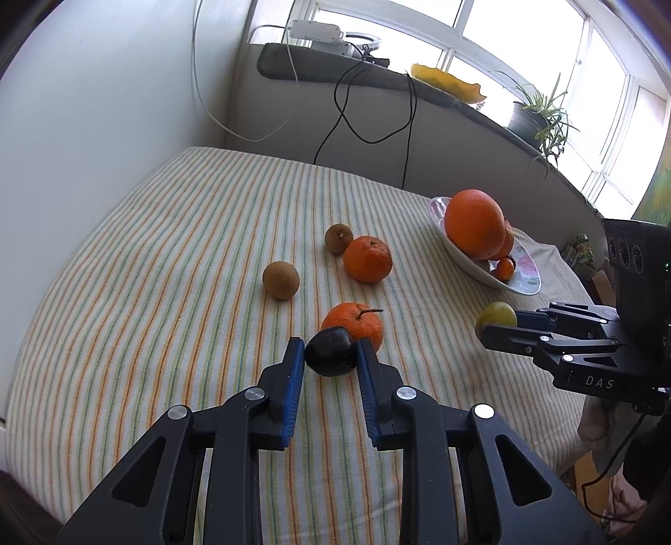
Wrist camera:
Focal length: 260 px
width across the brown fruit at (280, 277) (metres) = 0.026
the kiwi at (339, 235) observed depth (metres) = 0.218
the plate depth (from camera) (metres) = 0.252
